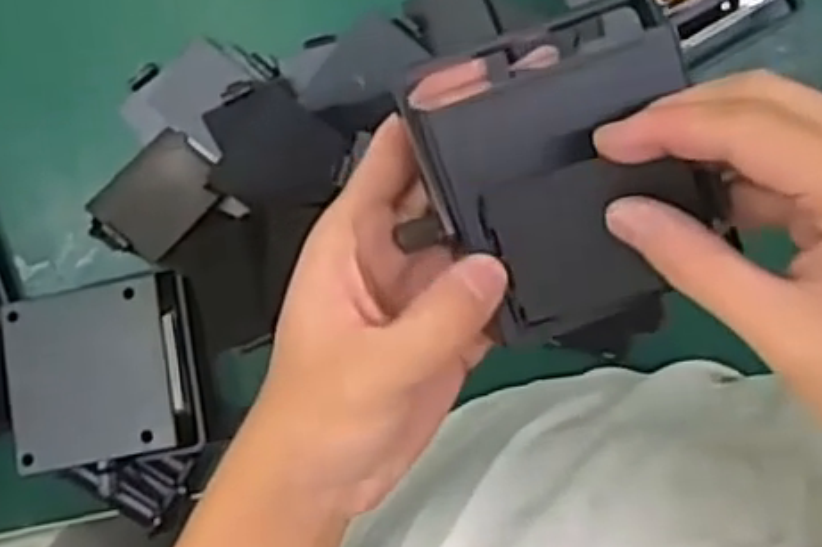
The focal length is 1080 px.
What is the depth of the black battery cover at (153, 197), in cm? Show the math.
Endpoints: (197, 151), (106, 245)
Actual span: about 6.6 cm
Span in the image = sqrt((197 - 106)^2 + (245 - 151)^2) = 131 px
Distance from the camera = focal length * actual span / span in the image = 1080 * 6.6 / 131 = 54.4 cm
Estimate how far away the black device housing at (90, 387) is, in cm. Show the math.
Endpoints: (7, 389), (194, 357)
Actual span: about 9.2 cm
Span in the image = sqrt((194 - 7)^2 + (389 - 357)^2) = 190 px
Distance from the camera = focal length * actual span / span in the image = 1080 * 9.2 / 190 = 52.3 cm
